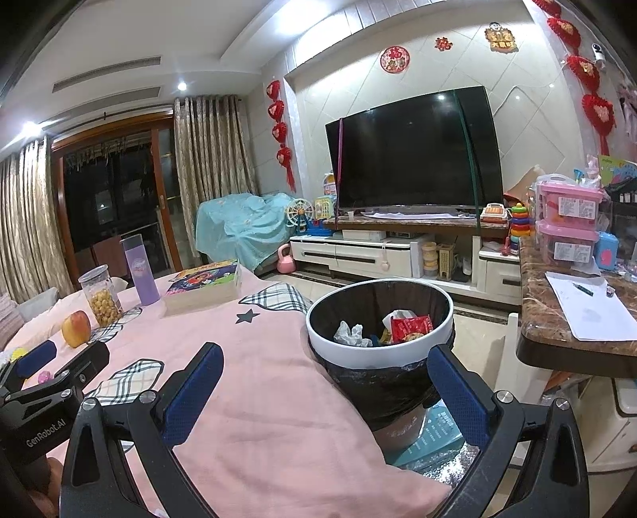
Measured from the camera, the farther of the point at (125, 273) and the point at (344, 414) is the point at (125, 273).
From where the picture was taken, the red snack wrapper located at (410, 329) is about 30.9cm away.
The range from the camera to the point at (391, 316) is 33.2cm.
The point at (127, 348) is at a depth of 34.0cm.
